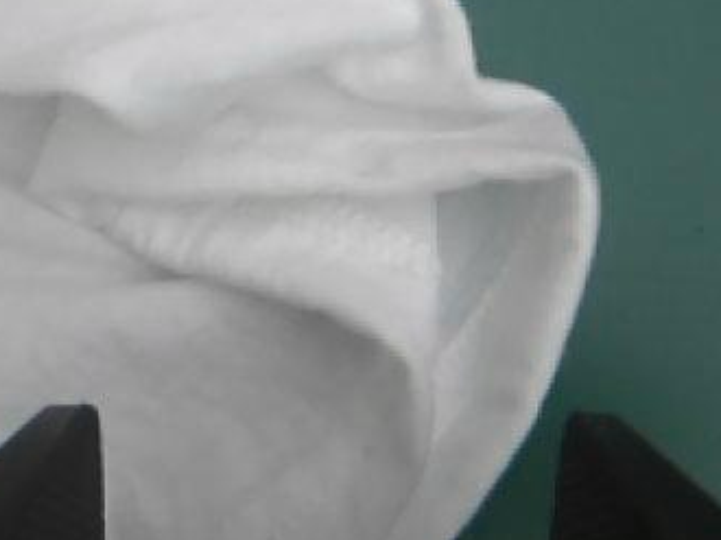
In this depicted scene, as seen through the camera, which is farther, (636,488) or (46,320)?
(46,320)

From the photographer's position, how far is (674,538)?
0.093 m

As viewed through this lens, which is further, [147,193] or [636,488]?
[147,193]

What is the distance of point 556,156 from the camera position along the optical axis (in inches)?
6.55

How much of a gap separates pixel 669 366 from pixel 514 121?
0.045m

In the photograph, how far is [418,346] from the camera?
16.7 centimetres

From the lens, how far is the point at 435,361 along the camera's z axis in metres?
0.170

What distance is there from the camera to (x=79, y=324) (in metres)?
0.171

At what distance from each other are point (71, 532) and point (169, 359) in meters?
0.063

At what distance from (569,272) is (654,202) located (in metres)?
0.018

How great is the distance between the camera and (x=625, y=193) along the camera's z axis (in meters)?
0.171

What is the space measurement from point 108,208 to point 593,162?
7.7cm

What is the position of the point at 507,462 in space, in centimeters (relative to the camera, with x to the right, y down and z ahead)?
(2.3, 3.0, 17.2)

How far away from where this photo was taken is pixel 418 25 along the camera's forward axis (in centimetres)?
16.6

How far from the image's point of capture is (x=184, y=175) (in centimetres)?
16.6

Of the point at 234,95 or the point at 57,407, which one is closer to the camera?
the point at 57,407

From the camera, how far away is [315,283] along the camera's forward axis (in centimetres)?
16.5

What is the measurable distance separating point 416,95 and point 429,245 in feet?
0.078

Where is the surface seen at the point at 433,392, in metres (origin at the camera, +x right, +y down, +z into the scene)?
(0.011, 0.019, 0.169)

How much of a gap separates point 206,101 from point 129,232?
0.080 feet

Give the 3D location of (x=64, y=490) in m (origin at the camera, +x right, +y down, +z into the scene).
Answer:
(-0.029, 0.021, 0.105)
